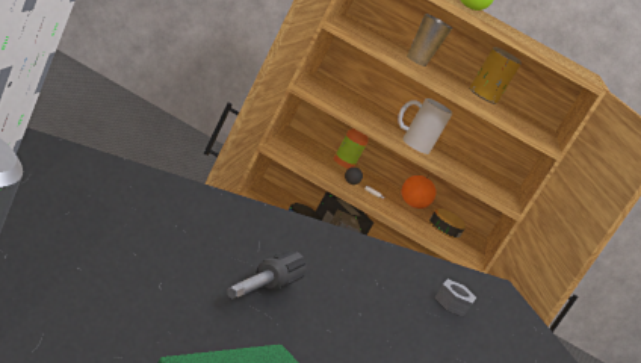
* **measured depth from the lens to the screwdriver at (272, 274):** 673 mm
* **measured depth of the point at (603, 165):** 1768 mm
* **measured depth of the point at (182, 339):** 566 mm
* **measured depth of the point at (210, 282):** 653 mm
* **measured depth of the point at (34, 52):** 514 mm
